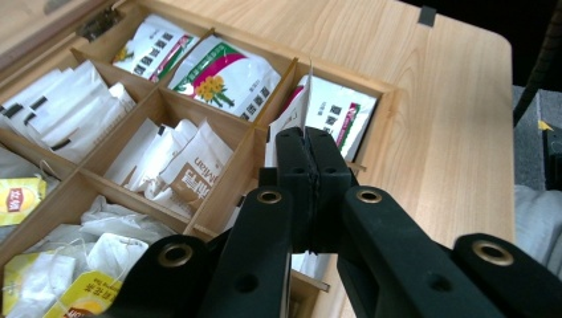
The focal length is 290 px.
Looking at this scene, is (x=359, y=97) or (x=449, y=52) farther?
(x=449, y=52)

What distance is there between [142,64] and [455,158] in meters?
0.284

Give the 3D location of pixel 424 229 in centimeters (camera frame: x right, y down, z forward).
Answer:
(11.8, 5.8, 23.2)

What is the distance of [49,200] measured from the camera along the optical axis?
139 mm

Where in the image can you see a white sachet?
(288, 122)

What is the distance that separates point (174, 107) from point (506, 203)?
0.290 meters

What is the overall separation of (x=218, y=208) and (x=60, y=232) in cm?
8.1

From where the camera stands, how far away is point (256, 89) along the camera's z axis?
215mm

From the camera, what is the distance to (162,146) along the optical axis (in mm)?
177

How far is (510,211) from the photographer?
249mm

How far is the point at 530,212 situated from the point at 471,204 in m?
0.107

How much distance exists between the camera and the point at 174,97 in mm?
185

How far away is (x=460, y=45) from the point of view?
14.91 inches

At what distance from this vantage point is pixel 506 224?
242mm

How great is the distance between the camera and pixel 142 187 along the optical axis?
0.557 ft

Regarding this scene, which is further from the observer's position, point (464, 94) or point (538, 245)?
point (464, 94)

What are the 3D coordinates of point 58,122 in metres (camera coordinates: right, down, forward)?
(-0.129, -0.021, 0.167)
